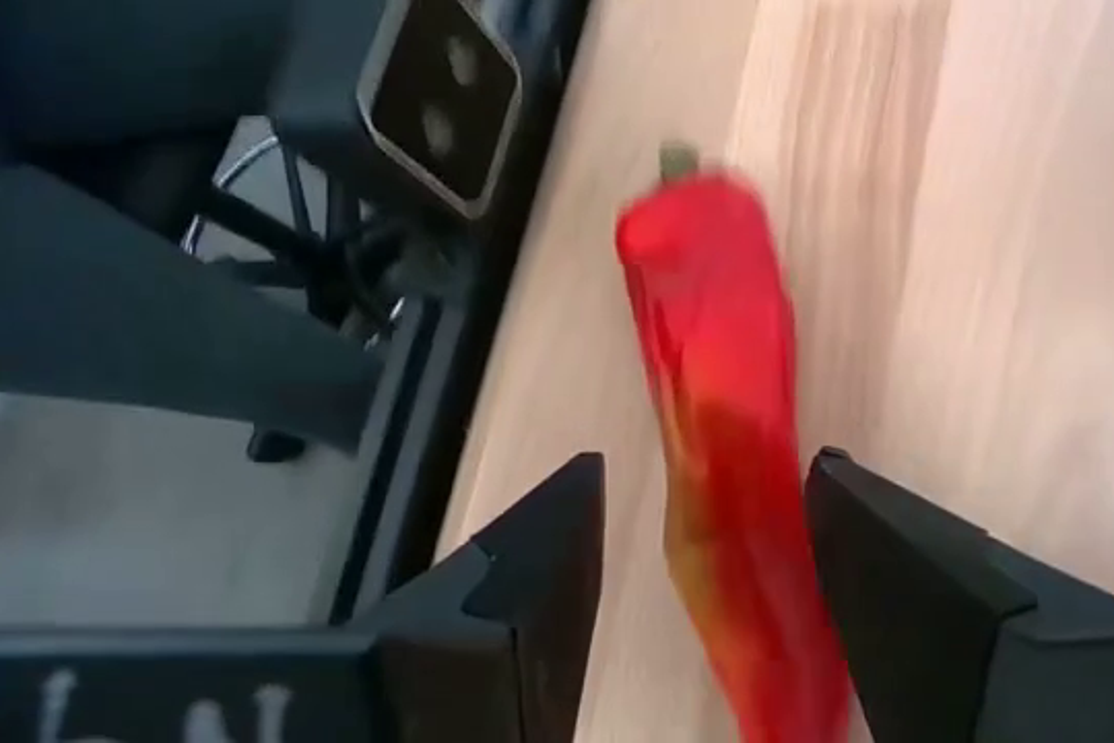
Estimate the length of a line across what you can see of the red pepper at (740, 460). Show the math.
Real span ~ 2.4 cm
Opposite edges: (667, 473), (798, 451)
Span in the image = sqrt((798 - 667)**2 + (473 - 451)**2) = 133 px
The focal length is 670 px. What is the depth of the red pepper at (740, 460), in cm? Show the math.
Distance from the camera = focal length * real span / span in the image = 670 * 2.4 / 133 = 12.1 cm
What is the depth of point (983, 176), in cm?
14.9
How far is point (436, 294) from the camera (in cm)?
17.1
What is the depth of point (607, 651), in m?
0.149
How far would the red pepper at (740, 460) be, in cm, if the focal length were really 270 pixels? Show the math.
Distance from the camera = focal length * real span / span in the image = 270 * 2.4 / 133 = 4.9 cm
